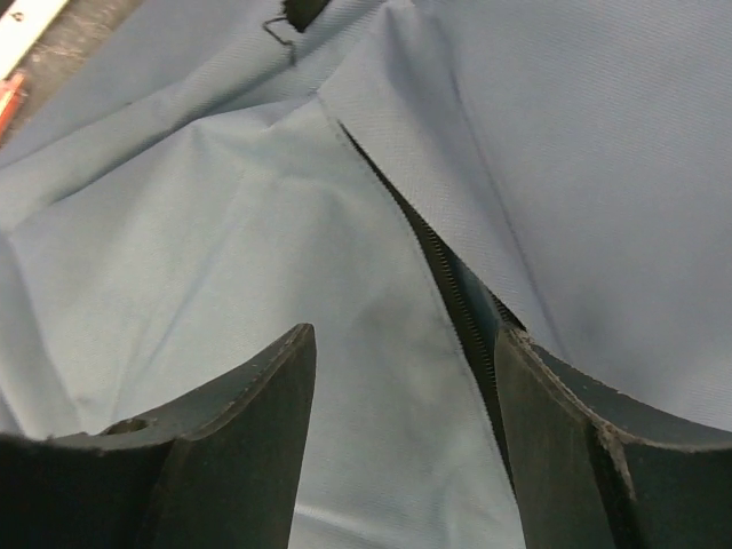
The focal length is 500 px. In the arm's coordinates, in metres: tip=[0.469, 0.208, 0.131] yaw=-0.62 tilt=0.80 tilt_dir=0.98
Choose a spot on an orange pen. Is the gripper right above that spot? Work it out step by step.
Orange pen: pixel (4, 102)
Going straight down, the gripper lands at: (408, 314)
Offset right in the image ≈ -0.219 m
Offset up in the image ≈ 0.100 m
Image right, in the arm's axes = (cos(yaw), sin(yaw)) = (cos(-0.62), sin(-0.62)) = (0.814, -0.581)
Image up, in the arm's axes = (-sin(yaw), cos(yaw)) = (0.581, 0.814)
Move = offset right × image right + offset up × image up = -0.219 × (0.814, -0.581) + 0.100 × (0.581, 0.814) = (-0.120, 0.209) m
New position = tip + move = (0.469, 0.208) + (-0.120, 0.209) = (0.349, 0.417) m
Distance to move = √((-0.120)² + 0.209²) = 0.241 m
Lined up (within 0.02 m)? 0.241 ≥ 0.02, so no
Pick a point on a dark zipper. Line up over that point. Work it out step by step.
Dark zipper: pixel (478, 349)
Going straight down, the gripper lands at: (408, 314)
Offset right in the image ≈ 0.026 m
Offset up in the image ≈ -0.014 m
Image right, in the arm's axes = (cos(yaw), sin(yaw)) = (cos(-0.62), sin(-0.62)) = (0.814, -0.581)
Image up, in the arm's axes = (-sin(yaw), cos(yaw)) = (0.581, 0.814)
Move = offset right × image right + offset up × image up = 0.026 × (0.814, -0.581) + (-0.014) × (0.581, 0.814) = (0.013, -0.027) m
New position = tip + move = (0.469, 0.208) + (0.013, -0.027) = (0.482, 0.181) m
Distance to move = √(0.013² + (-0.027)²) = 0.030 m
Already lined up (within 0.02 m)? 0.030 ≥ 0.02, so no
